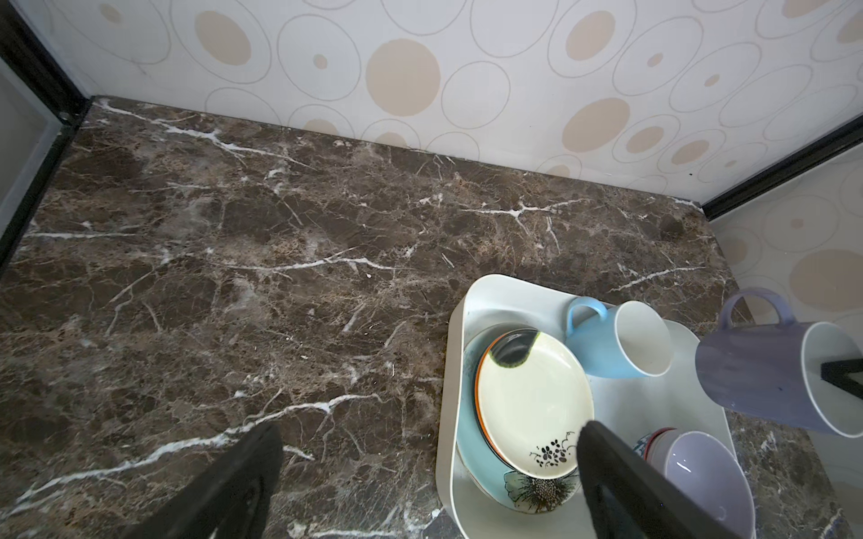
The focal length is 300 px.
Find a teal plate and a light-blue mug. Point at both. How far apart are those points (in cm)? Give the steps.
Teal plate: pixel (522, 492), depth ~ 33.7 cm
Light-blue mug: pixel (612, 351), depth ~ 34.9 cm
Gap across the image ~ 18.0 cm
Depth gap = 34.9 - 33.7 = 1.2 cm
Straight-line distance = sqrt(gap across the image**2 + depth gap**2) = sqrt(18.0**2 + 1.2**2) = 18.0 cm
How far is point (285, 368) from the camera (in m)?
0.336
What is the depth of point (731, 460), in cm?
34.3
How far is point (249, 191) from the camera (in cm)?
40.3
